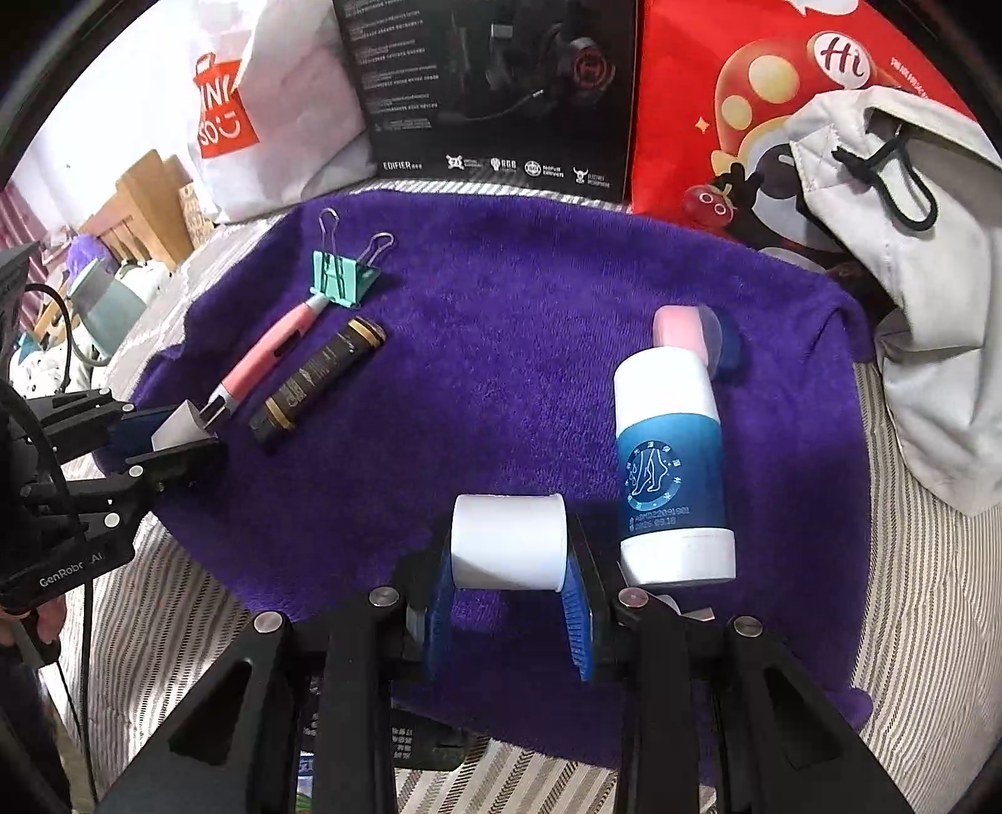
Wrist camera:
To shift a digital zoom from framing the white roll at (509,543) to framing the small white cap at (676,555), which horizontal direction must the view pan in the image, left or right?
right
If the camera had to face away from the small white cap at (676,555), which way would it rotate, left or right?
left
